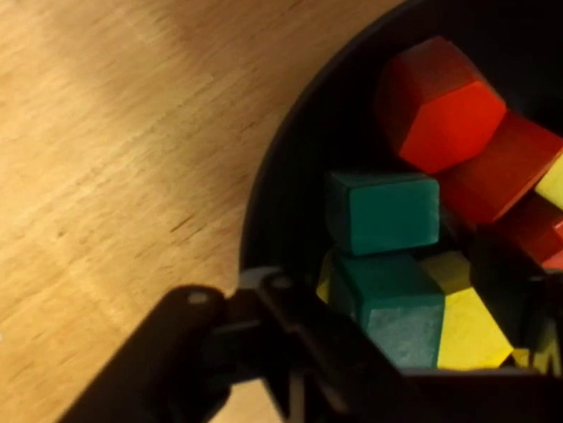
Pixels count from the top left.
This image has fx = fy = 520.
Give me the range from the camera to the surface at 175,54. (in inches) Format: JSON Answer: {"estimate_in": 7.7}
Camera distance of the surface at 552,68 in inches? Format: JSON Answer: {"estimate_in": 7.3}
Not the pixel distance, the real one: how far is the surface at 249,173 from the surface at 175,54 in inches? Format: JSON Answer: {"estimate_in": 2.0}
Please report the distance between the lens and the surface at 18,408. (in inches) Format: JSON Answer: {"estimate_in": 9.3}
